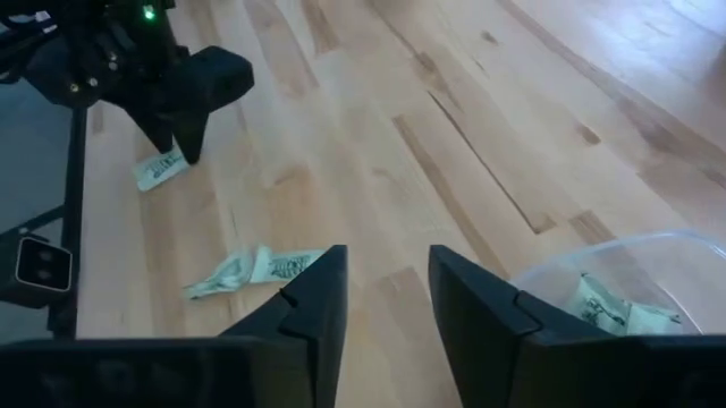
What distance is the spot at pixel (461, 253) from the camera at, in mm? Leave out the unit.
265
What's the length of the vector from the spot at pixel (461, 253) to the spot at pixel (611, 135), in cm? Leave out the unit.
15.3
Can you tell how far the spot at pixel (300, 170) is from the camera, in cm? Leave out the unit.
33.4
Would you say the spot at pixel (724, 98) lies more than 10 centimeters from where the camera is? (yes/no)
Yes.
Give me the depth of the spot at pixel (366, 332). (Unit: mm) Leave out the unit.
252
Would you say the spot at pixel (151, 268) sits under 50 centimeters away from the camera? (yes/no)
Yes.
